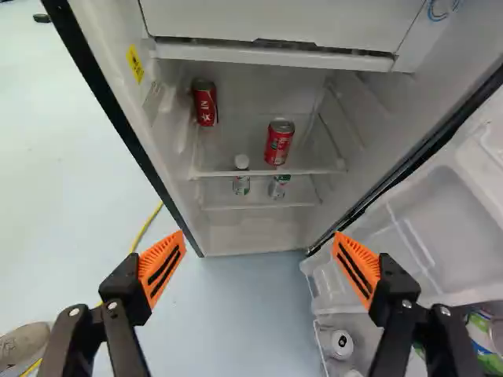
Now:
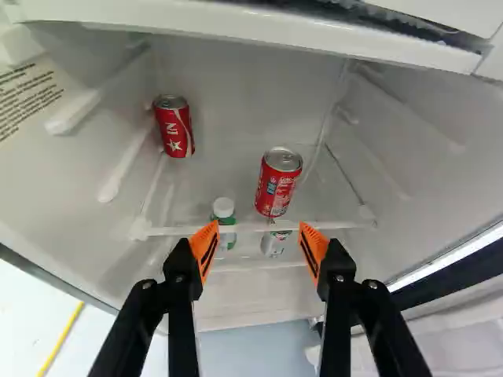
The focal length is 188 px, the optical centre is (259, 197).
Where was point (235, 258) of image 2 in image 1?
[249, 200]
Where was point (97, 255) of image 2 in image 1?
[179, 182]
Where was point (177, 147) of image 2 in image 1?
[207, 118]
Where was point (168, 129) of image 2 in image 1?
[202, 105]
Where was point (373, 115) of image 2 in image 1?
[350, 90]
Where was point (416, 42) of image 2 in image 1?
[350, 58]
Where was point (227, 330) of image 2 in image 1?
[244, 255]
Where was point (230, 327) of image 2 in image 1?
[246, 252]
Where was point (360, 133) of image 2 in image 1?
[341, 104]
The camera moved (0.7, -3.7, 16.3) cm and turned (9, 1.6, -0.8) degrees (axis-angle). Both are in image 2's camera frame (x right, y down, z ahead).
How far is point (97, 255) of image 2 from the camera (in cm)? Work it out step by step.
In image 1: (179, 182)
Lens distortion: small
Without the rotation = (179, 182) rotated by (-9, -1.6, 0.8) degrees = (173, 210)
Shift in x = 173 - 97 = 76 px
Pixels from centre = 173 - 259 = -86 px
Depth = (focal length * move right - pixels from centre * move ahead) / shift = (188 * 0.7 - (-86) * 16.3) / 76 = (131.6 - (-1401.8)) / 76 = 1533.4 / 76 = 20.2 cm
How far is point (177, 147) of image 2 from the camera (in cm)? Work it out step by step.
In image 1: (207, 118)
Lens distortion: small
Without the rotation = (207, 118) rotated by (-9, -1.6, 0.8) degrees = (205, 150)
Shift in x = 205 - 177 = 28 px
Pixels from centre = 205 - 259 = -54 px
Depth = (focal length * move right - pixels from centre * move ahead) / shift = (188 * 0.7 - (-54) * 16.3) / 28 = (131.6 - (-880.2)) / 28 = 1011.8 / 28 = 36.1 cm
